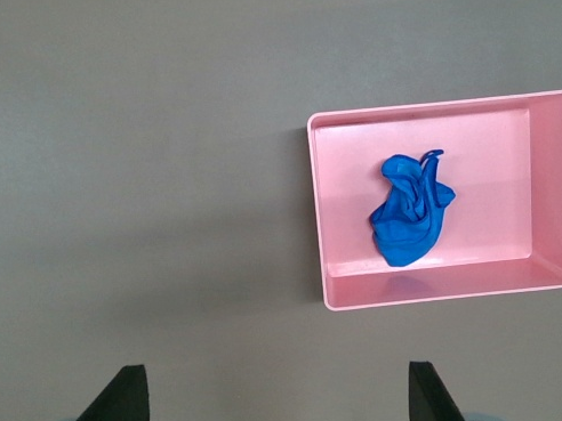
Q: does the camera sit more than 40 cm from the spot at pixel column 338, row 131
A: Yes
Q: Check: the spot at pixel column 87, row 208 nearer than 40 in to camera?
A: Yes
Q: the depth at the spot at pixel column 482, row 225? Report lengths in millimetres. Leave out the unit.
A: 612
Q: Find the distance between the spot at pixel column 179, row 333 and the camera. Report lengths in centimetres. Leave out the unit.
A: 66.2
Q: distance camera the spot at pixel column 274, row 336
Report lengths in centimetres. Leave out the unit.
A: 65.6
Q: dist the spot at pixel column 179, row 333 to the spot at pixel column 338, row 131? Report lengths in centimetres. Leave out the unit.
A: 37.4
